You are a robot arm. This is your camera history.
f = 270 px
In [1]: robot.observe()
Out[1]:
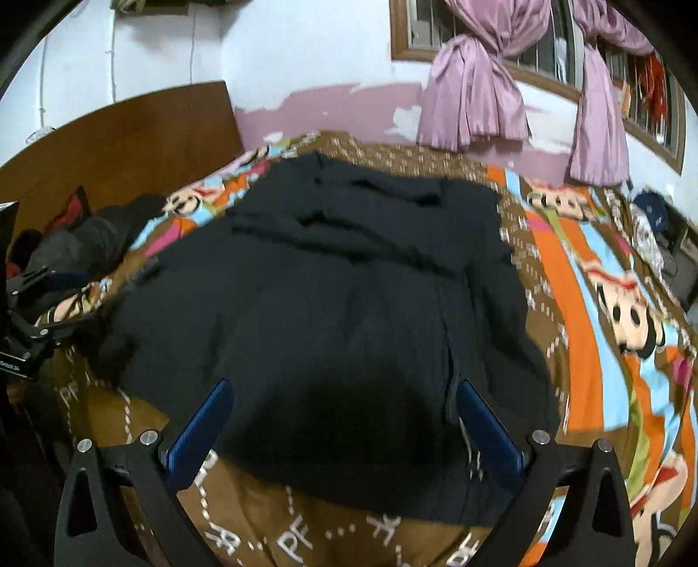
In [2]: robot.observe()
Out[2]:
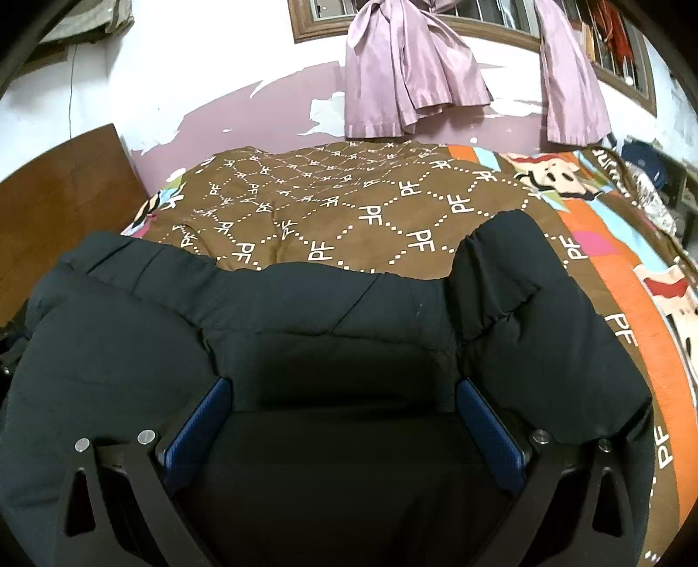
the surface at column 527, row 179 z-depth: 21 inches
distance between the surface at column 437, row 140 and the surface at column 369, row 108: 10 inches
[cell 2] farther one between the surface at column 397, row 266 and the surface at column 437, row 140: The surface at column 437, row 140
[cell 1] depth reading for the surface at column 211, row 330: 8 inches
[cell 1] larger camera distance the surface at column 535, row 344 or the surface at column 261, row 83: The surface at column 261, row 83
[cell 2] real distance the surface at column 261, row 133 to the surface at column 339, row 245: 33 inches
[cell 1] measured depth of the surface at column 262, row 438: 7 inches
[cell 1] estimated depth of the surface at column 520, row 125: 30 inches
